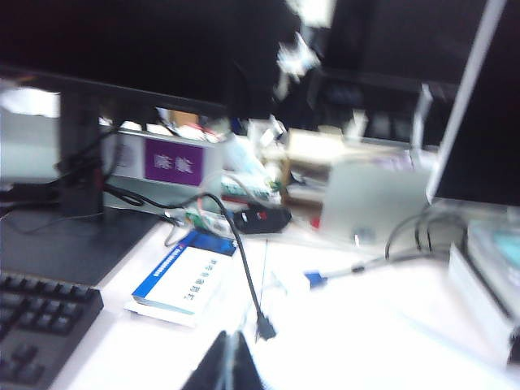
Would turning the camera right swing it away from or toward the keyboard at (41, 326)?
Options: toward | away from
away from
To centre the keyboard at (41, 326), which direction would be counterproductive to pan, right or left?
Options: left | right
right
